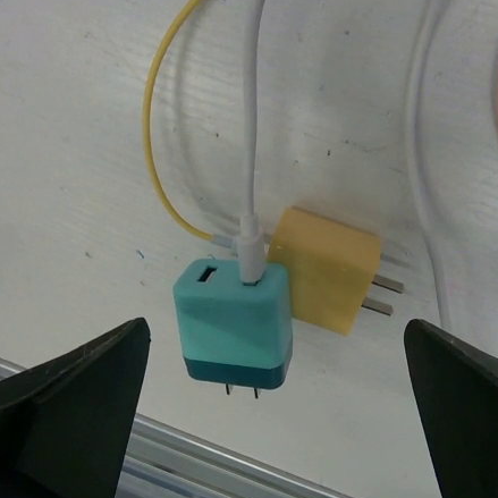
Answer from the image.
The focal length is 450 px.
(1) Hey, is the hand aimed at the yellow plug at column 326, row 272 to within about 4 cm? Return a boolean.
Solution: true
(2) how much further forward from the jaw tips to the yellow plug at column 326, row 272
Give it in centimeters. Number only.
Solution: 2.9
